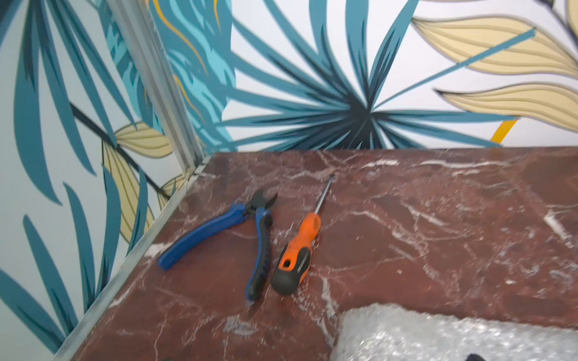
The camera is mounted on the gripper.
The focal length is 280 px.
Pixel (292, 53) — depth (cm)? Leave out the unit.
42.2

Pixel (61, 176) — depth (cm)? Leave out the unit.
33.9

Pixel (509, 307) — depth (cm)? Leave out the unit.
22.2

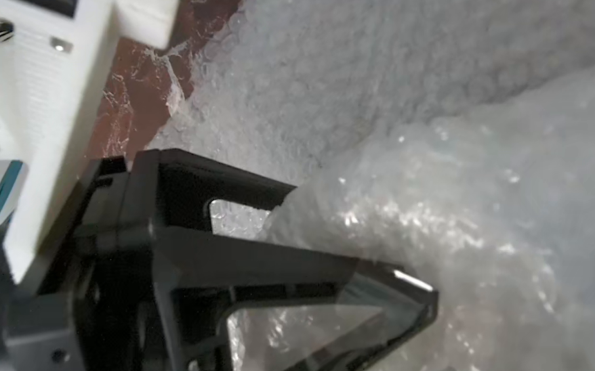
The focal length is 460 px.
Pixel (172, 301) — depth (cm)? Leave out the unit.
9.4

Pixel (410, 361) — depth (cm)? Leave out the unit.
13.1

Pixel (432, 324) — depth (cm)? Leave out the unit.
12.7

